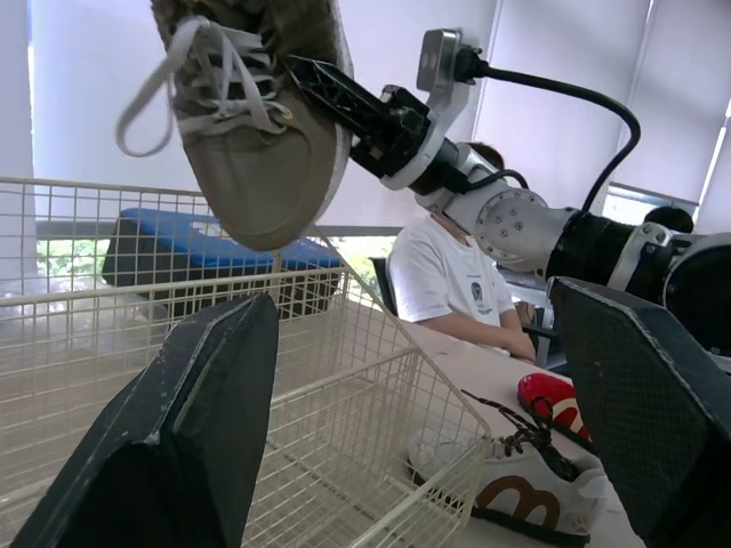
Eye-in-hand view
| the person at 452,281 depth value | 40.0 inches |
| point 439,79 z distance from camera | 11.2 inches |
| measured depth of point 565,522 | 13.8 inches |
